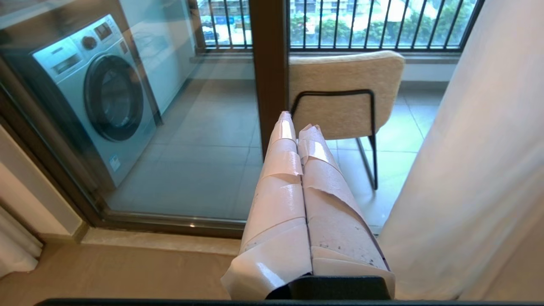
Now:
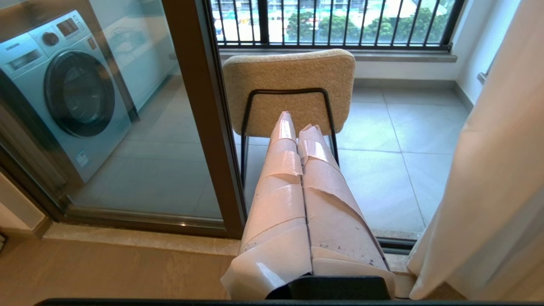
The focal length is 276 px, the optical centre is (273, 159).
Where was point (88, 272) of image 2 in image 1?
[132, 278]
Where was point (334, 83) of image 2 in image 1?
[382, 84]
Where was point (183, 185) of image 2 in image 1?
[230, 190]
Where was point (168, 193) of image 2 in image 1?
[213, 198]
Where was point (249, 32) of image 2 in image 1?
hidden
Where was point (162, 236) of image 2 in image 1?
[202, 240]
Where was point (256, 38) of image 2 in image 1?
hidden
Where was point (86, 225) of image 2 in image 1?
[123, 230]
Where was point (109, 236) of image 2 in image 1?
[148, 241]
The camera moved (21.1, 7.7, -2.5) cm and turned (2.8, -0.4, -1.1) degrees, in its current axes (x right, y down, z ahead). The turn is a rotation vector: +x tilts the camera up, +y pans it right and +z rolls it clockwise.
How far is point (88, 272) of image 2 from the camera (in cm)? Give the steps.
Same point in image 1: (132, 278)
Lens distortion: small
Corrected for the turn = (132, 278) rotated by (-2.8, 0.4, 1.1) degrees = (129, 291)
Disparity in x = 129 - 88 = 41 px
Pixels from centre = 129 - 273 = -144 px
Depth = (focal length * move right - pixels from centre * move ahead) / disparity = (276 * 21.1 - (-144) * (-2.5)) / 41 = (5823.6 - 360) / 41 = 5463.6 / 41 = 133.3 cm
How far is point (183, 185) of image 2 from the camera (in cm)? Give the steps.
Same point in image 1: (230, 190)
Lens distortion: small
Corrected for the turn = (230, 190) rotated by (-2.8, 0.4, 1.1) degrees = (231, 203)
Disparity in x = 231 - 183 = 48 px
Pixels from centre = 231 - 273 = -42 px
Depth = (focal length * move right - pixels from centre * move ahead) / disparity = (276 * 21.1 - (-42) * (-2.5)) / 48 = (5823.6 - 105) / 48 = 5718.6 / 48 = 119.1 cm
